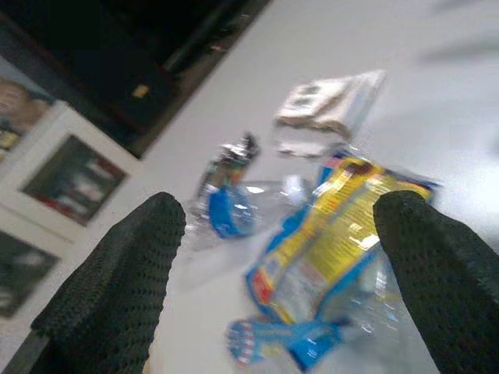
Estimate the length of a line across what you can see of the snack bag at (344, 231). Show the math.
Real span ≈ 12.6 cm
Edge pixels: (282, 321), (388, 169)
Span in pixels = √((388 − 282)² + (321 − 169)²) = 185 px
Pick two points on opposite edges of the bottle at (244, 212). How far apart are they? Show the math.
Real span ≈ 5.0 cm
Edge pixels: (236, 185), (251, 234)
Span in pixels = √((251 − 236)² + (234 − 185)²) = 51 px
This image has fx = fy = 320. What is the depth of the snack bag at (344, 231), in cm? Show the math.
Depth = focal length × real span / span in pixels = 320 × 12.6 / 185 = 21.8 cm
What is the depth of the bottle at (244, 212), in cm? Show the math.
Depth = focal length × real span / span in pixels = 320 × 5.0 / 51 = 31.4 cm
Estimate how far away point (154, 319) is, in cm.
7.7
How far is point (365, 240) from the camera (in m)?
0.191
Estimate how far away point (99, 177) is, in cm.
109.3
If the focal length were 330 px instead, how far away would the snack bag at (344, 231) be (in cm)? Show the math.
Depth = focal length × real span / span in pixels = 330 × 12.6 / 185 = 22.5 cm
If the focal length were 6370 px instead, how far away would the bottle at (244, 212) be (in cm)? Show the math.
Depth = focal length × real span / span in pixels = 6370 × 5.0 / 51 = 624.5 cm
